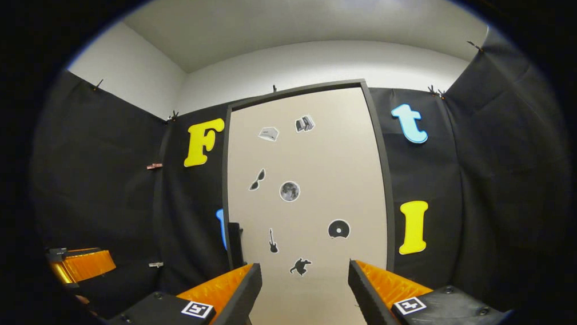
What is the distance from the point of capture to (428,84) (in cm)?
108.2

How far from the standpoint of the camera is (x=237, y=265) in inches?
13.15

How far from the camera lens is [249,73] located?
1.567 m

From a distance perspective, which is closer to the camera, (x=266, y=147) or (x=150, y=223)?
(x=266, y=147)

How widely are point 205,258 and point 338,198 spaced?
873 millimetres

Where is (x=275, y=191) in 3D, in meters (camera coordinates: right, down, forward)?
(-0.027, 0.069, 0.385)

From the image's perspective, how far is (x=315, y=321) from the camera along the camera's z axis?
267mm

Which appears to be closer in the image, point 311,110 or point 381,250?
point 381,250

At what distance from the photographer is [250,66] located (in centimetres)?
161.1

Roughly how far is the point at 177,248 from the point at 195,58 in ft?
7.391

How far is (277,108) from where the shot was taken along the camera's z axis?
455 millimetres

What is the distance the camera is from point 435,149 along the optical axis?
77.1 cm

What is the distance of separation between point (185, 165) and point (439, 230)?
1507 millimetres

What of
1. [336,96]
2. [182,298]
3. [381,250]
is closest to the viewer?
[182,298]

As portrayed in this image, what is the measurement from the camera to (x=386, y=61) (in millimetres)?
1249

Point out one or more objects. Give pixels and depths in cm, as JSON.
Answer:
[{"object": "cabinet door", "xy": [304, 212], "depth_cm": 35.3}]

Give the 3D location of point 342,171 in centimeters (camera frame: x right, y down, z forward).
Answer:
(10.8, 2.0, 35.5)

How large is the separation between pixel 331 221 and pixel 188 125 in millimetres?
1193
